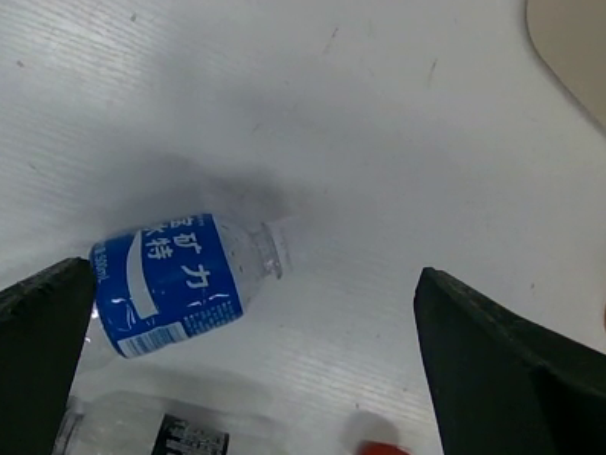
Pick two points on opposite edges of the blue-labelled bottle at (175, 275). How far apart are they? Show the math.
Real span ≈ 6.0 cm
Opposite edges: (160, 223), (193, 335)
Apparent span = √((193 − 160)² + (335 − 223)²) = 117 px
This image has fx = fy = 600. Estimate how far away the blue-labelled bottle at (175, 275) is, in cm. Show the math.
Distance from the camera = focal length × real span / apparent span = 600 × 6.0 / 117 = 30.8 cm
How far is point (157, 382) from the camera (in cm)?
36.9
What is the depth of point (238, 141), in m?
0.342
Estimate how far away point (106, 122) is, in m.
0.328
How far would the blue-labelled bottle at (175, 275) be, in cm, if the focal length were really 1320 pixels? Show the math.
Distance from the camera = focal length × real span / apparent span = 1320 × 6.0 / 117 = 67.7 cm
